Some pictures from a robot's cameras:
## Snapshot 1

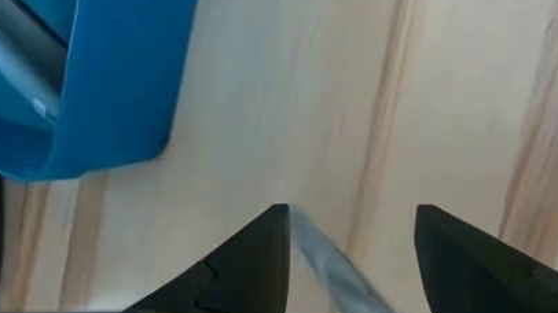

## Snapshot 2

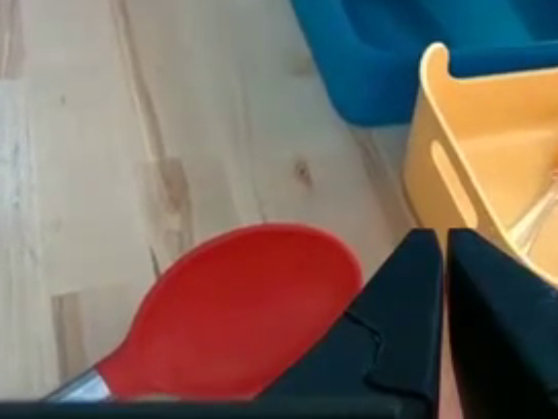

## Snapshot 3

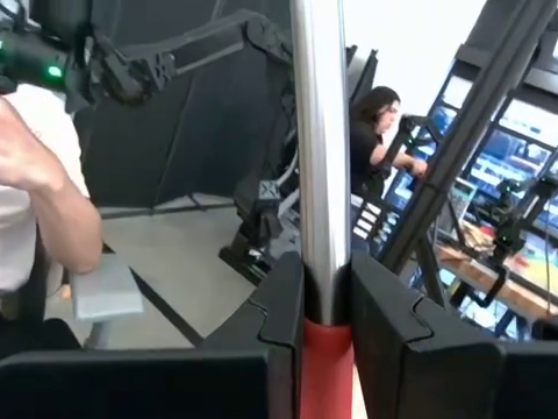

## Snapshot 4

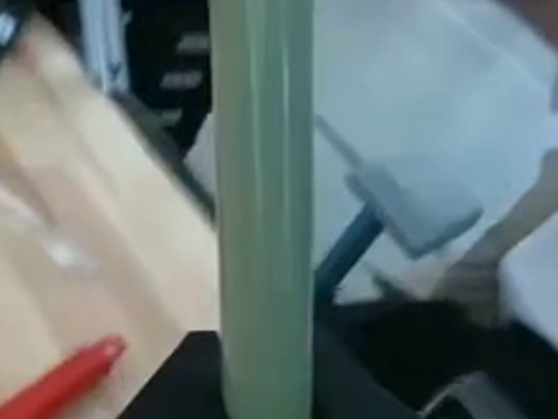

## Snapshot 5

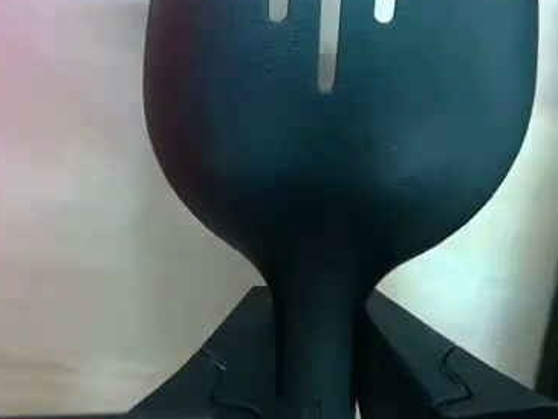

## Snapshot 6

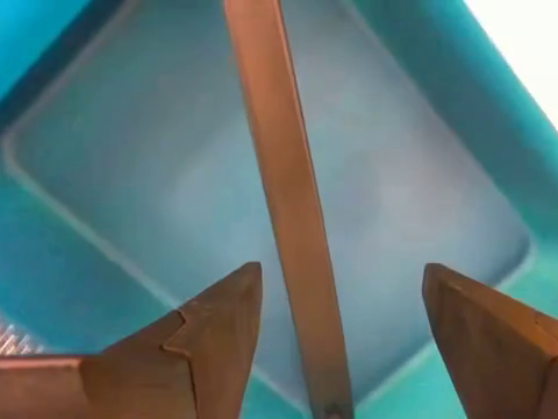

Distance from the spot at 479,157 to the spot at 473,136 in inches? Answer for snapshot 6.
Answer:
Roughly 0.6 inches.
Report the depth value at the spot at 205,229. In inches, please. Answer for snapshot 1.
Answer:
Roughly 8.7 inches.
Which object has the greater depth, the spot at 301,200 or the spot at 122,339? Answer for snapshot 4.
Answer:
The spot at 122,339.
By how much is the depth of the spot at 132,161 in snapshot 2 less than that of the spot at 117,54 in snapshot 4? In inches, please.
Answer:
6.2 inches.
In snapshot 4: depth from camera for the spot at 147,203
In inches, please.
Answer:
Roughly 17.0 inches.
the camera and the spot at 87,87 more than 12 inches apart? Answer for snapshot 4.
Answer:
Yes.
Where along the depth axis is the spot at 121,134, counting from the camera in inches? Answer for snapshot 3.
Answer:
Roughly 91.7 inches.
